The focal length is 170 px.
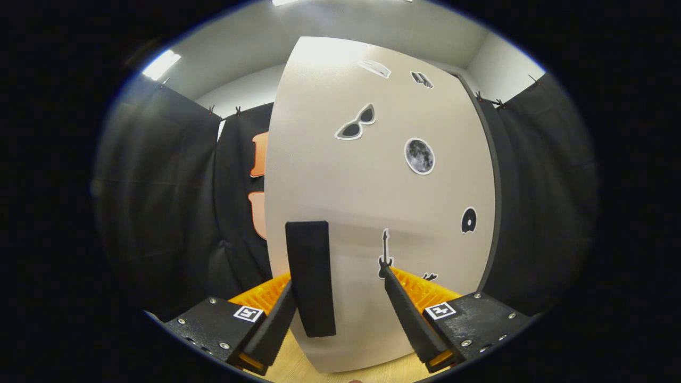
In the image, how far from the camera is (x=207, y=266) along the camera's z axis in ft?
2.494

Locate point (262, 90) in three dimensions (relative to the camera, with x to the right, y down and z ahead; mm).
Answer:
(-718, -1073, 1102)

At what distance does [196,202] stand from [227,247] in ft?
1.238

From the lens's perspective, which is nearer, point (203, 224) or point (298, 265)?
point (298, 265)

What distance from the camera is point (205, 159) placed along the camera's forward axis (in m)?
0.858

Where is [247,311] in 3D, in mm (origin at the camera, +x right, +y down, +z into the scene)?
(-52, 70, 62)

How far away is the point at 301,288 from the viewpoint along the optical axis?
0.114 metres

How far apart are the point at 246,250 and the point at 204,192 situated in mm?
500

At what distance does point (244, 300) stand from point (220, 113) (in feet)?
6.058

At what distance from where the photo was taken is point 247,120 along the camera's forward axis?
37.37 inches

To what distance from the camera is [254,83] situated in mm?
1144

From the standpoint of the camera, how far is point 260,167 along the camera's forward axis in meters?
0.901

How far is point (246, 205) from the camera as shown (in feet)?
2.942

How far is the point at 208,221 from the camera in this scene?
83.3 cm

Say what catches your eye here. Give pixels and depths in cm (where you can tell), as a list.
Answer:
- shoe cabinet door (373,202)
- dark upright handle (310,276): 11.6 cm

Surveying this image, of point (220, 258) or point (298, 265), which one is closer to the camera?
point (298, 265)

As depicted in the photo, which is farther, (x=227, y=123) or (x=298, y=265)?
(x=227, y=123)

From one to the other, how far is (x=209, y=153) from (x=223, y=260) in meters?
0.816
